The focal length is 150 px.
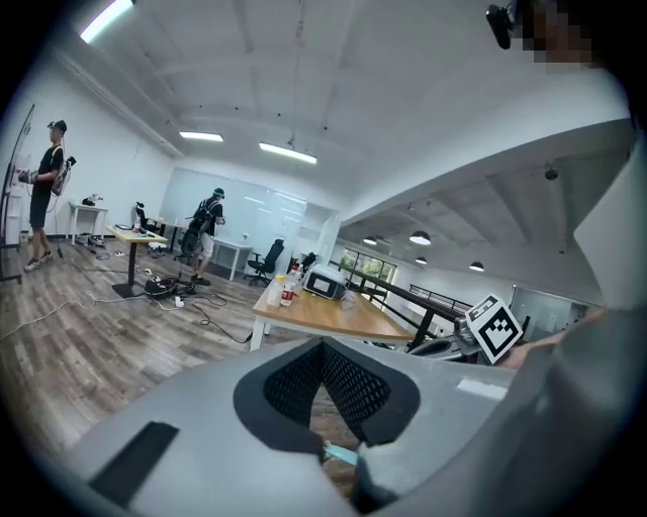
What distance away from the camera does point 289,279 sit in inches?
33.58

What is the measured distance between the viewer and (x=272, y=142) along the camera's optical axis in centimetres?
343.0

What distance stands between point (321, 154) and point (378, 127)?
1.67 meters

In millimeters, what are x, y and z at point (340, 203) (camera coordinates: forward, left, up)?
(4183, -495, 1634)

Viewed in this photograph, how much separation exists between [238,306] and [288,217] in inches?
107.67

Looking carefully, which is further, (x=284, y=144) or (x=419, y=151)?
(x=284, y=144)

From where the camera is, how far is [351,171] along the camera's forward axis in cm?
391.1

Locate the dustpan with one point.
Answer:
[340, 454]

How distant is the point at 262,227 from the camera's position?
3895 millimetres

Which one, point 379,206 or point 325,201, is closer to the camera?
point 379,206

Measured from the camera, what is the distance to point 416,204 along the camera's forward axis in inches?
165.73

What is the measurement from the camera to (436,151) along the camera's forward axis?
1237 mm

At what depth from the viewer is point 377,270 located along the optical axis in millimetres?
6957

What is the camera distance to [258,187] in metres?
3.82

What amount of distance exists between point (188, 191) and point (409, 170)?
538.1cm

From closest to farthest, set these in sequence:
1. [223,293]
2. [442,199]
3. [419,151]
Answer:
[419,151] → [223,293] → [442,199]

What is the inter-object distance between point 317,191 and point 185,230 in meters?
3.79

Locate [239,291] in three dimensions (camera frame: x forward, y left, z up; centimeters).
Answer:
(264.1, 156.5, -57.3)
